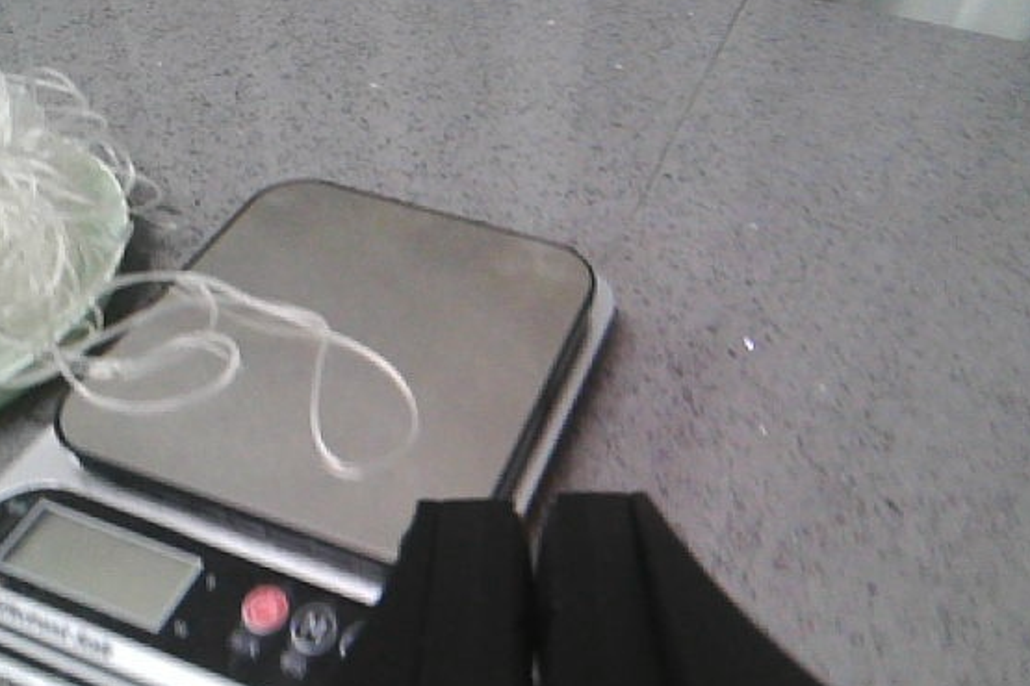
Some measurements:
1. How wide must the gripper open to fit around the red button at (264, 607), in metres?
0.012 metres
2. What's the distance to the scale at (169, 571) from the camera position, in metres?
0.256 metres
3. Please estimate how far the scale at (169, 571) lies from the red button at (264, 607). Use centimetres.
3.0 centimetres
